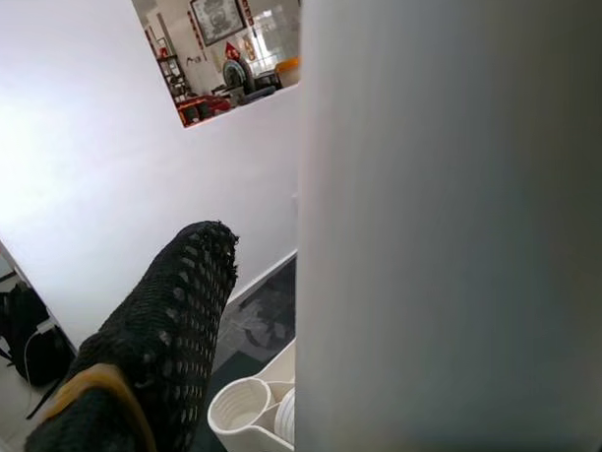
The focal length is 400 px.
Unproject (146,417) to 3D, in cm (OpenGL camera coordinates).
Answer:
(-2.5, -3.1, -6.4)

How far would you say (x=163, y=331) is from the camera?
0.07 metres

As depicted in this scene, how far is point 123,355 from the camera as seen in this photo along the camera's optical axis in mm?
64

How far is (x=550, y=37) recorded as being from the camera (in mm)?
42

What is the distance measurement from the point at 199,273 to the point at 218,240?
1.4 cm

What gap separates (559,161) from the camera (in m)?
0.04

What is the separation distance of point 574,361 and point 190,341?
0.06 m

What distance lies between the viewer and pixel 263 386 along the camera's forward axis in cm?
36.0

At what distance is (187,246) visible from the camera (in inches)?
3.28

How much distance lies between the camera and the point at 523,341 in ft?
0.17

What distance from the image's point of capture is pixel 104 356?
63mm

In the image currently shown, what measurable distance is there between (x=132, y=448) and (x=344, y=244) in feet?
0.15

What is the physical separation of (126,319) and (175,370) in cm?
1.2

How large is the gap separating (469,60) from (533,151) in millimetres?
12

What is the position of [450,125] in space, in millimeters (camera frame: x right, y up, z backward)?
(17, 12, -47)

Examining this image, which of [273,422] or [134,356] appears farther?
[273,422]

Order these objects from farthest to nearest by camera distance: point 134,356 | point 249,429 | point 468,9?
point 249,429, point 134,356, point 468,9

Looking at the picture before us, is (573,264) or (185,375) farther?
(185,375)

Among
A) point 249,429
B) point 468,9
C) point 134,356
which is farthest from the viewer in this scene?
point 249,429

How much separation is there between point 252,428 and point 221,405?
0.198 feet

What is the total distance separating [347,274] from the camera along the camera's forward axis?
56mm

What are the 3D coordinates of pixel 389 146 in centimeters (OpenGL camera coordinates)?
(1.1, 1.0, -5.0)
